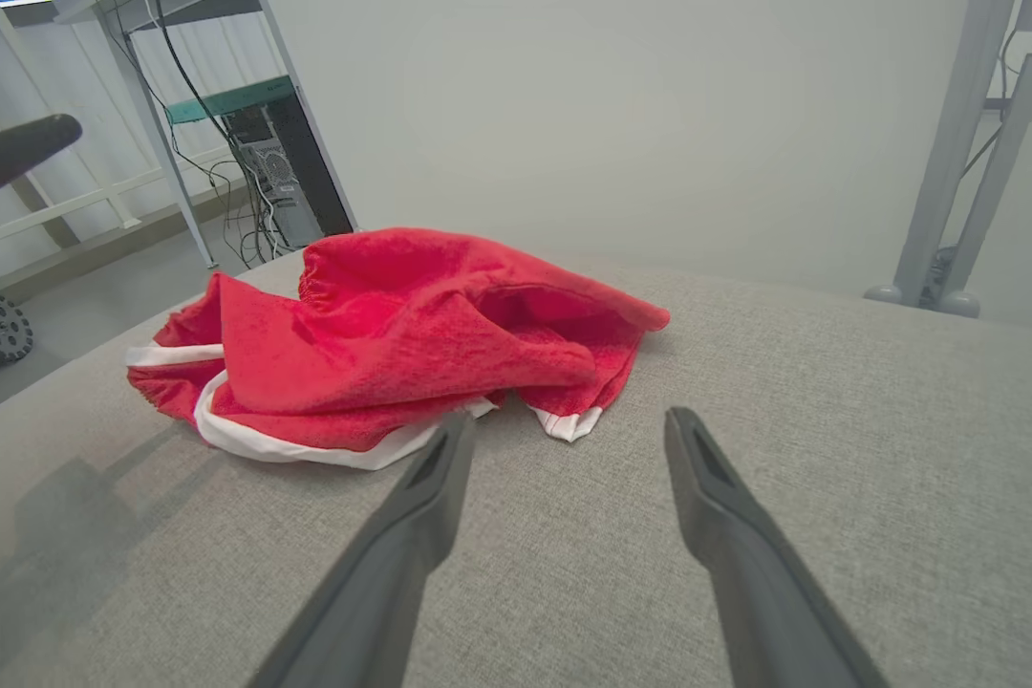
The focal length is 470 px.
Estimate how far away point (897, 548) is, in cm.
15.9
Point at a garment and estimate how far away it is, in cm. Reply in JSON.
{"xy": [435, 321], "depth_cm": 20.4}
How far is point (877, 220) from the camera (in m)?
0.50
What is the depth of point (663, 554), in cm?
17.0
